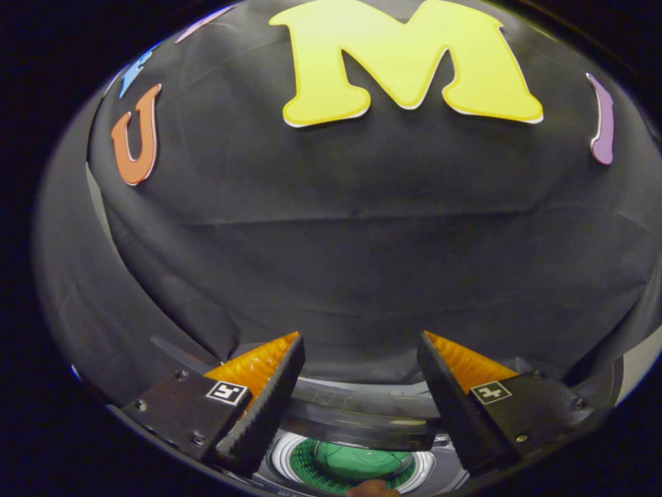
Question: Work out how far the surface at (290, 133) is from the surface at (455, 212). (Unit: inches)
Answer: About 10.6 inches.

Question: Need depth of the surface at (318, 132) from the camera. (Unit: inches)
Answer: About 10.2 inches.

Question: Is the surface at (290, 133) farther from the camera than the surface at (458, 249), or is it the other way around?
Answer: The surface at (458, 249).

